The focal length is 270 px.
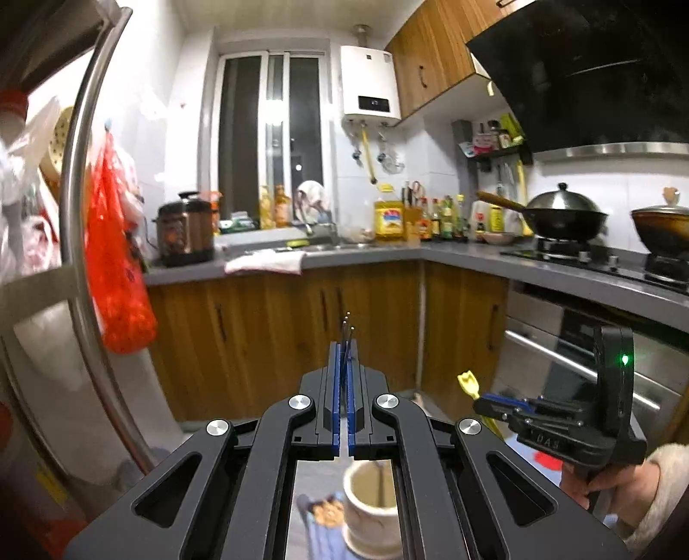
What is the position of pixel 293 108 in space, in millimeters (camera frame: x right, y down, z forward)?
(-350, -1176, 1465)

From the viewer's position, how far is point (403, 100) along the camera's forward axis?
4.217 ft

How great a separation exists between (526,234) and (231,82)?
202.1cm

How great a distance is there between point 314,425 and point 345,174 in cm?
158.4

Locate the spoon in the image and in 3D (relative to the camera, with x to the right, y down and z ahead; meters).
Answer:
[468, 384], at (0.128, 0.104, 0.241)

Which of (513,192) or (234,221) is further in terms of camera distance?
(234,221)

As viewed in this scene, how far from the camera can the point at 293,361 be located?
3.403 ft

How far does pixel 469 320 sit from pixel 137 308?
42.45 inches

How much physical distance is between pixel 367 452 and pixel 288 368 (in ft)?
3.421

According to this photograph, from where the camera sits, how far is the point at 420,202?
139.8 cm

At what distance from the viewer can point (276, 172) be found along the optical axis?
1528 mm

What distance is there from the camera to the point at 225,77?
127.0 cm

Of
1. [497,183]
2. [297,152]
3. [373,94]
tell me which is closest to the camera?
[497,183]

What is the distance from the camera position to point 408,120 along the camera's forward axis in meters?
1.365

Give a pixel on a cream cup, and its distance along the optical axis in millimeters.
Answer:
[370,508], 176 millimeters

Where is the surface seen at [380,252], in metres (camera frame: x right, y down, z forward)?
(0.133, -0.126, 1.017)

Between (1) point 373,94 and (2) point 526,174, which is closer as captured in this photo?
(2) point 526,174

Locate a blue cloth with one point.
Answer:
(320, 534)

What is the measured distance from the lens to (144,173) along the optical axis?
34.45 inches

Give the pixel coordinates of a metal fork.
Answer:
[346,330]

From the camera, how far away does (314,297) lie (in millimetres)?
1007
